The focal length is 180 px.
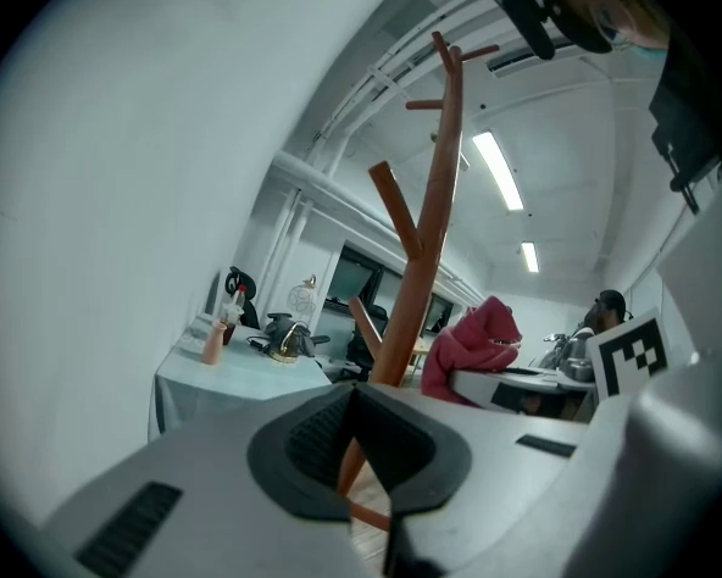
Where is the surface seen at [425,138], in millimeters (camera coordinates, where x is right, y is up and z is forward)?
(793, 1828, 1837)

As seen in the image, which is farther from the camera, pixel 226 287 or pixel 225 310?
pixel 226 287

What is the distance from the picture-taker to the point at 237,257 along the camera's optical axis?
1.549 m

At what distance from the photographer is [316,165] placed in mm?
1675

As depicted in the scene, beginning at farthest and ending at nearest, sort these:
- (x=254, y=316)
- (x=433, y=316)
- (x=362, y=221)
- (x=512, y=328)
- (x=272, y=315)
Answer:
1. (x=433, y=316)
2. (x=362, y=221)
3. (x=272, y=315)
4. (x=254, y=316)
5. (x=512, y=328)

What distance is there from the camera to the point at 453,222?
328.4 cm

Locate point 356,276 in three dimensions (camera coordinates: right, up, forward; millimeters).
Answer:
(-64, 198, 2808)

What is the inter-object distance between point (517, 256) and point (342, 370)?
440.5 cm

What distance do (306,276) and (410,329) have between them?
76.04 inches

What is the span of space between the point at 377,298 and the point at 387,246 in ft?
2.703

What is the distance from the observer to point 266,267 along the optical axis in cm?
159.3

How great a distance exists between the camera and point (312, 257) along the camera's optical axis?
1996 mm

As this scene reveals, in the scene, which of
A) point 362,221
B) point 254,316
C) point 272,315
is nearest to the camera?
point 254,316

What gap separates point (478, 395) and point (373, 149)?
278.4cm

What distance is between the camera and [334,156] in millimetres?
1515

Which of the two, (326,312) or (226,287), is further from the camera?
(326,312)

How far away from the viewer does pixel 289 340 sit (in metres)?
0.795

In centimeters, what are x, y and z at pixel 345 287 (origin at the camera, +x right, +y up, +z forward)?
(-22.9, 2.9, 275.9)

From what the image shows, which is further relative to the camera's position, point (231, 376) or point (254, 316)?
point (254, 316)

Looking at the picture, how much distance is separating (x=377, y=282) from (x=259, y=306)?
177.8 cm

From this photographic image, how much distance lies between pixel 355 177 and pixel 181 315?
219.1 centimetres

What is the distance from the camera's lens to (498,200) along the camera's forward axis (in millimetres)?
2337

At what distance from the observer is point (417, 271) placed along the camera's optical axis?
17.5 cm
